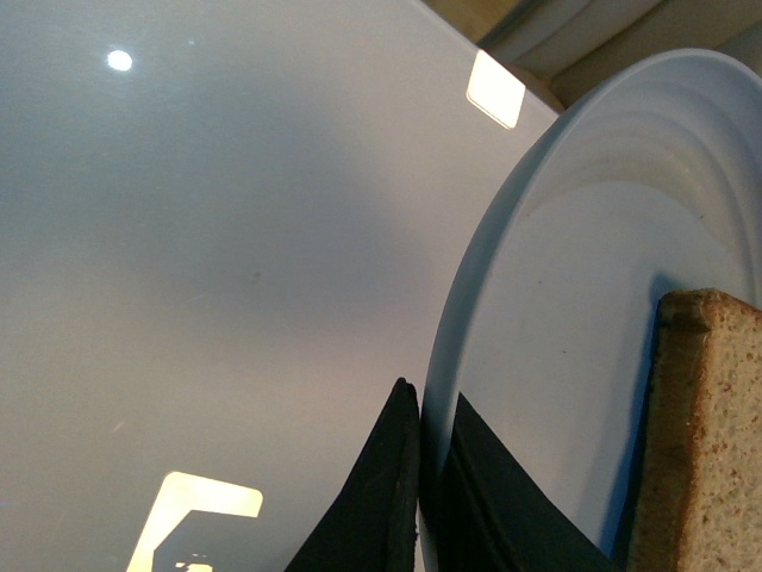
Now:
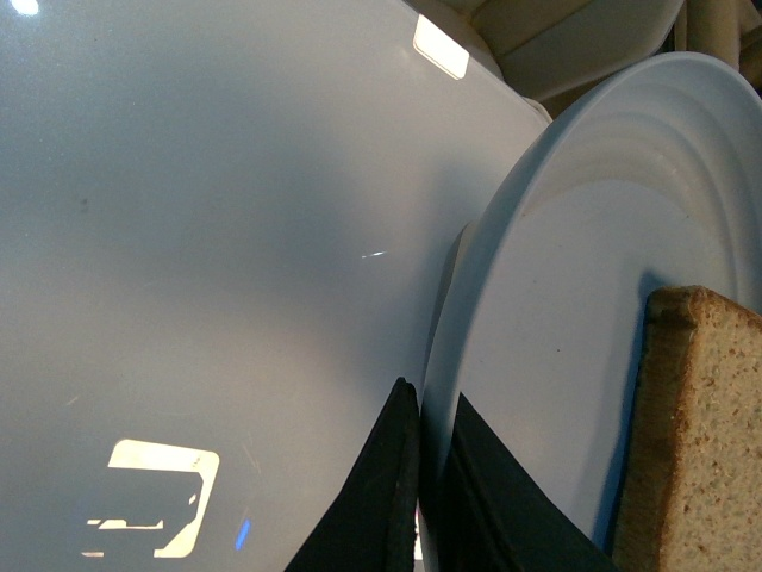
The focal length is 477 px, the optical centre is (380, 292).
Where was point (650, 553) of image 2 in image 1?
moved
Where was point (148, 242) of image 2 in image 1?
[308, 312]
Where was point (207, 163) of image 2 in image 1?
[358, 238]
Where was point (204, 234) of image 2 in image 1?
[353, 304]
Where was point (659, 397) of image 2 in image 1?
moved
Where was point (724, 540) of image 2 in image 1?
moved
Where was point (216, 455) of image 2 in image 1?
hidden
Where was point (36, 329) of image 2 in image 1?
[217, 393]
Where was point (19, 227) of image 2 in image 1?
[209, 298]
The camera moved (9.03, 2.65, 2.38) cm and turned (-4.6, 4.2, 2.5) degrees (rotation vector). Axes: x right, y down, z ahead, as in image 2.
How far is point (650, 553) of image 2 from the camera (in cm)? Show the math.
In image 1: it moved, so can't triangulate
Estimated depth ≈ 13.5 cm
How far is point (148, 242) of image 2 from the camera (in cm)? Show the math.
In image 1: (308, 312)
Lens distortion: small
Without the rotation = (308, 312) rotated by (4.6, -4.2, -2.5) degrees = (272, 278)
Disparity in x = 272 - 148 = 124 px
Pixels from centre = 272 - 380 = -108 px
Depth = (focal length · move right - pixels from centre · move ahead) / disparity = (477 · 9.03 - (-108) · 2.38) / 124 = (4307.31 - (-257.04)) / 124 = 4564.35 / 124 = 36.8 cm
